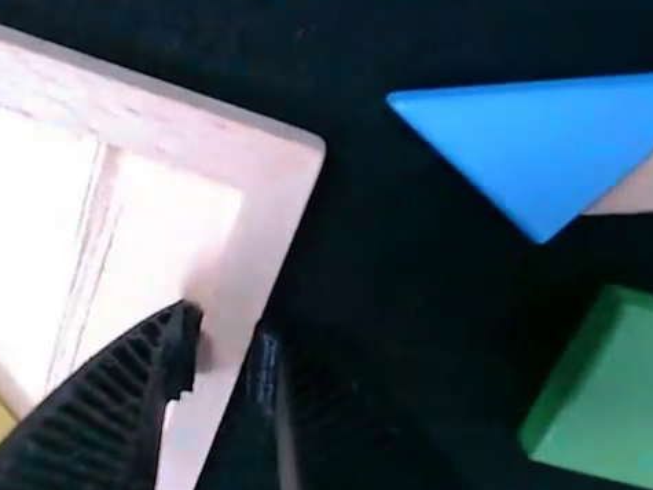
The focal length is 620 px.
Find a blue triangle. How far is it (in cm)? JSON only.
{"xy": [539, 143], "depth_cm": 9.4}
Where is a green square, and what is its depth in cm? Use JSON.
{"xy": [628, 397], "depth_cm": 10.9}
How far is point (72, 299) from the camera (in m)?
0.13
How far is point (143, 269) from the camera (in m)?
0.12
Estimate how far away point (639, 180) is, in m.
0.10
